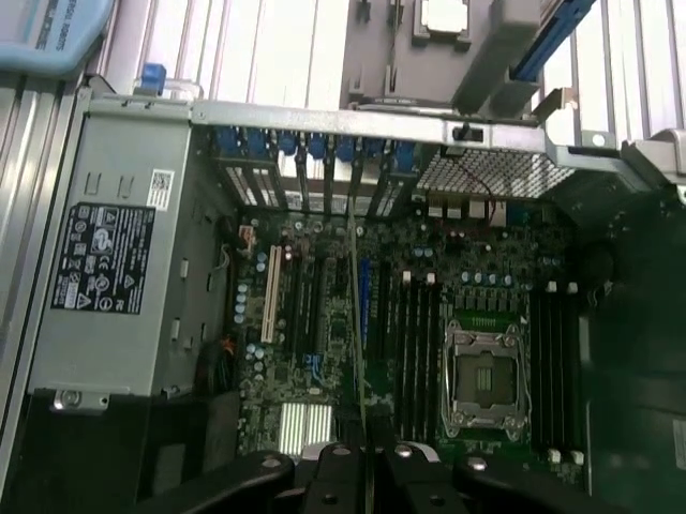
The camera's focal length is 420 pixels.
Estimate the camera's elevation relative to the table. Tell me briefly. It's 39.3 cm up.
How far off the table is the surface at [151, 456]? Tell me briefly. Its height is 14.2 cm.
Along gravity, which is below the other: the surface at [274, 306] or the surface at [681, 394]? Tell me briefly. It's the surface at [274, 306].
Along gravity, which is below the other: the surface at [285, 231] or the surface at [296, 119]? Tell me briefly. It's the surface at [285, 231].
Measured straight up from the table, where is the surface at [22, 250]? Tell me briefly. It's 0.0 cm up.
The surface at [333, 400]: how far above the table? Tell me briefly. It's 0.0 cm up.
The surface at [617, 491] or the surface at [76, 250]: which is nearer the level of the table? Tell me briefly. The surface at [617, 491] is lower.
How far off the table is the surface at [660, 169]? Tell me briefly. Its height is 15.7 cm.
